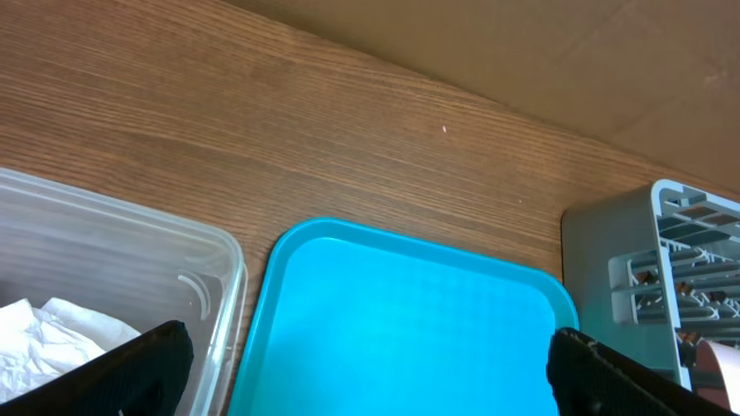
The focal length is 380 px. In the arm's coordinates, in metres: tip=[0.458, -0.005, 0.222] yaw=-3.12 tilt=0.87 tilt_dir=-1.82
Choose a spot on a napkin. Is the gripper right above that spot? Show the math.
Napkin: pixel (46, 340)
Spot straight below the gripper: (280, 348)
Gap right in the picture ≈ -0.134 m
Gap up in the picture ≈ 0.001 m
Picture right, in the arm's axes = (cos(yaw), sin(yaw)) = (cos(-3.12), sin(-3.12)) = (-1.000, -0.022)
Picture up, in the arm's axes = (-sin(yaw), cos(yaw)) = (0.022, -1.000)
Move = gap right × picture right + gap up × picture up = -0.134 × (-1.000, -0.022) + 0.001 × (0.022, -1.000) = (0.134, 0.002) m
Target = tip + move = (0.458, -0.005) + (0.134, 0.002) = (0.592, -0.003) m
Length of the move = √(0.134² + 0.002²) = 0.134 m
Lined up (within 0.02 m)? 0.134 ≥ 0.02, so no
